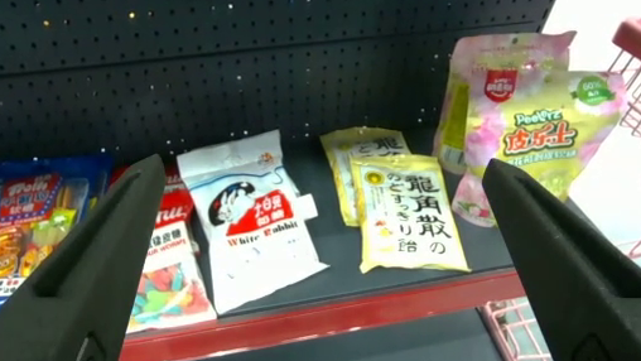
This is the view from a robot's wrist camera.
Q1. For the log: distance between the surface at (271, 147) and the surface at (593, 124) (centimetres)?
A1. About 39cm.

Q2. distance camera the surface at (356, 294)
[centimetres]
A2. About 49cm.

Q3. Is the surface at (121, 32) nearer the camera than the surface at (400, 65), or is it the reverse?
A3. The surface at (121, 32).

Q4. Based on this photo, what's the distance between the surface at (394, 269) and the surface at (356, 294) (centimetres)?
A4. About 6cm.

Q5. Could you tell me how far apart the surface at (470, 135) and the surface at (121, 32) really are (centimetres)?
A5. About 44cm.

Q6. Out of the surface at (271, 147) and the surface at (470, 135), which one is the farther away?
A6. The surface at (271, 147).

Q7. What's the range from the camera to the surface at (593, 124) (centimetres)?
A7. About 49cm.

